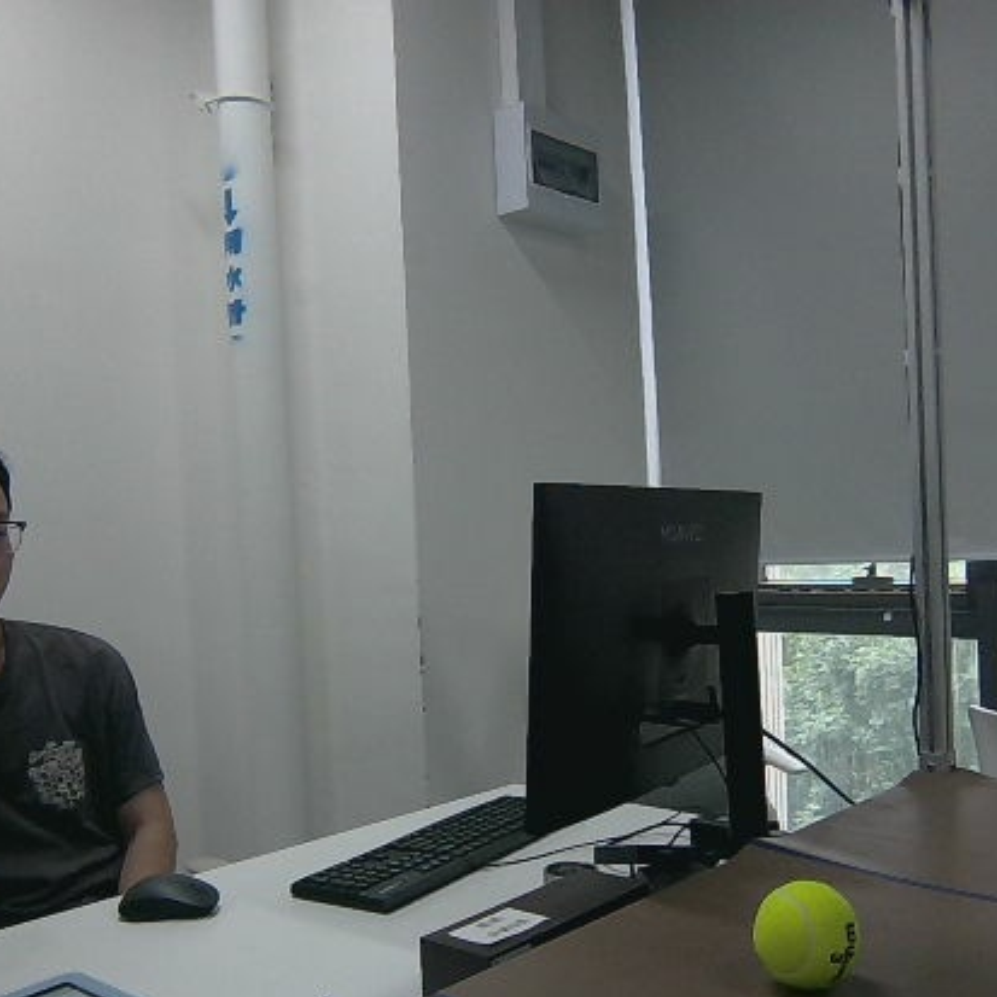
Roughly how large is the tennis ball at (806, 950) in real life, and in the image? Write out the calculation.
Actual size ≈ 6.6 cm
Opposite edges: (806, 882), (806, 988)
Size in the image = 988 − 882 = 106 px
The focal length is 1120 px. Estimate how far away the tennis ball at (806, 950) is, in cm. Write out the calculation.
Depth = focal length × actual size / size in the image = 1120 × 6.6 / 106 = 69.7 cm
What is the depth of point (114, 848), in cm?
163.5
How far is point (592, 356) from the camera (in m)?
2.816
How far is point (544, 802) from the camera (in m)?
1.001
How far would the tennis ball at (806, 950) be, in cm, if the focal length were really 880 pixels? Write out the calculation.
Depth = focal length × actual size / size in the image = 880 × 6.6 / 106 = 54.8 cm
